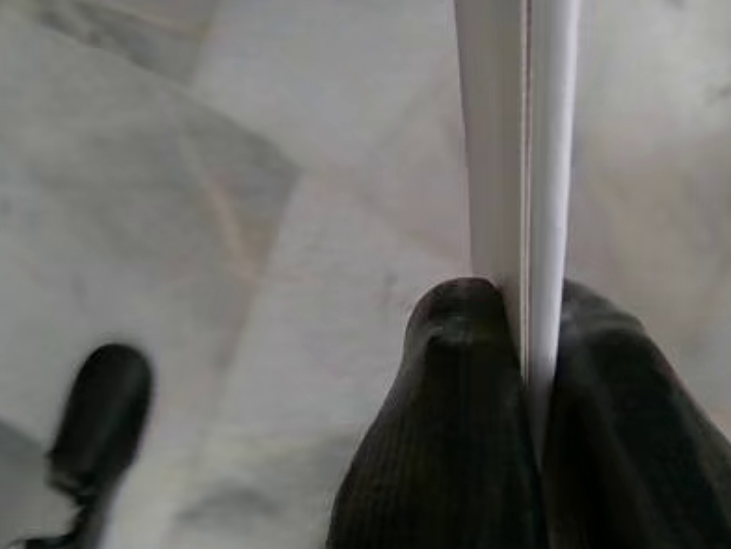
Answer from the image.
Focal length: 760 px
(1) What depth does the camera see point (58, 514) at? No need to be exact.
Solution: 57 centimetres
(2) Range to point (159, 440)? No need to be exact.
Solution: 68 centimetres
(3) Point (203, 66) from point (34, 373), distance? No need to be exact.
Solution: 32 centimetres
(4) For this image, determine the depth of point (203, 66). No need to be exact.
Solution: 70 centimetres
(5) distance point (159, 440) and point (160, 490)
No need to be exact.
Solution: 4 centimetres
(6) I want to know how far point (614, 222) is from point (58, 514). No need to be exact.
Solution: 53 centimetres
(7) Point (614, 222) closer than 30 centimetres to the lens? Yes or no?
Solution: no
